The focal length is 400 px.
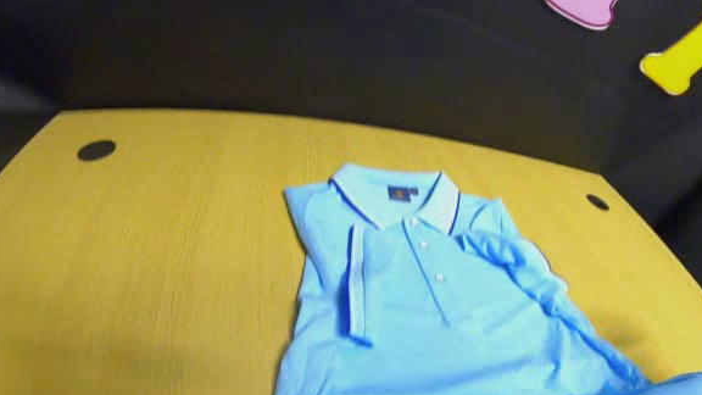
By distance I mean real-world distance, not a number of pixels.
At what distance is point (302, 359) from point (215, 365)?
2.59 inches

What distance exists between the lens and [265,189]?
0.45m

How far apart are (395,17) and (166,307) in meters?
0.44

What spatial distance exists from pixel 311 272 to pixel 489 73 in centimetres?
42.6

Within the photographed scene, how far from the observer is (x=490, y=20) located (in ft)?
1.52

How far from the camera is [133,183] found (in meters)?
0.41

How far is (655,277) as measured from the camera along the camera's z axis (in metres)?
0.48

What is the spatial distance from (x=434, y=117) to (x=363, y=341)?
457 millimetres

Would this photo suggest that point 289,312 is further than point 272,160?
No

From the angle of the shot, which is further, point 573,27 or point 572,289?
point 573,27

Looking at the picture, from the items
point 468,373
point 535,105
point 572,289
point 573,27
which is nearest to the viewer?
point 468,373

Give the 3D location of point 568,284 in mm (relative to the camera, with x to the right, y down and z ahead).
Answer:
(259, 114, 411)

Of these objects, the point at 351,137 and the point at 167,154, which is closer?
the point at 167,154

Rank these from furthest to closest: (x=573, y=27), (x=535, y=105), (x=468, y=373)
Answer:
1. (x=535, y=105)
2. (x=573, y=27)
3. (x=468, y=373)

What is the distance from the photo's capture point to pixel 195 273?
1.045ft

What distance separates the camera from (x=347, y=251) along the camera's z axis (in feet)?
1.23

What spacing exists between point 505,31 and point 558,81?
15.7 cm

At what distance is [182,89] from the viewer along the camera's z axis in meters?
0.52

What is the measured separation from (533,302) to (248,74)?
490 millimetres

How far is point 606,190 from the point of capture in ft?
2.39

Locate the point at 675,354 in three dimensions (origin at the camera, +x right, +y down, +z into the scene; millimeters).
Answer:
(401, 210, 331)

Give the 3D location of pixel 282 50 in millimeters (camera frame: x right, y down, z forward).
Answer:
(-101, -222, 487)

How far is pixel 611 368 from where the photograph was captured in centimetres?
29.3
